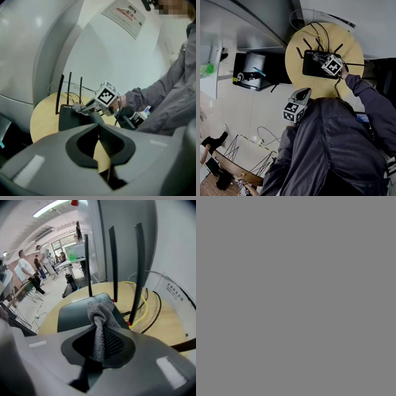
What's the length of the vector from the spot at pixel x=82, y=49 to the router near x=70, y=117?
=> ~54 centimeters.
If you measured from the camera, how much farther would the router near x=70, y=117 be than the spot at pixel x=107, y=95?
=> ~4 centimeters.
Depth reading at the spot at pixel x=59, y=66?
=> ~57 centimeters.
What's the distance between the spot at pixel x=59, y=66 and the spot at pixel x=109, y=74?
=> ~61 centimeters.
